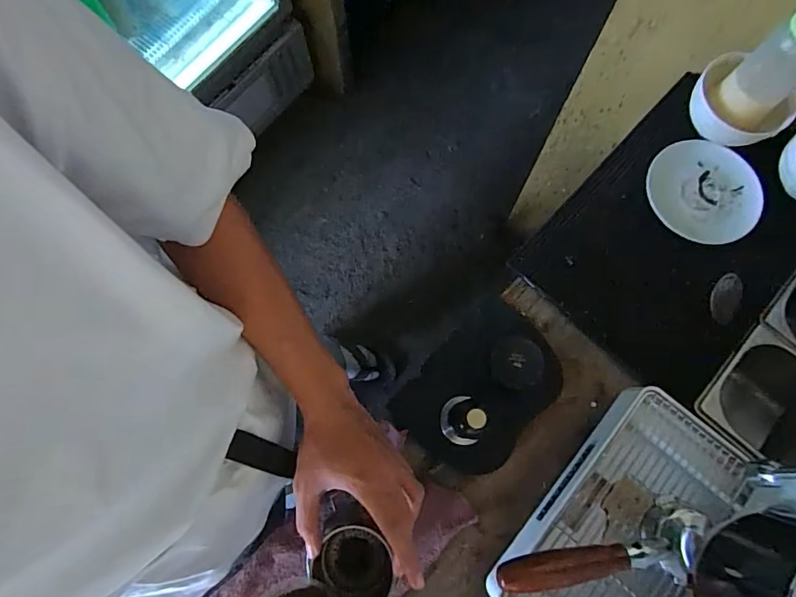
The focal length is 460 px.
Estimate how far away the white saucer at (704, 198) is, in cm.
64.1
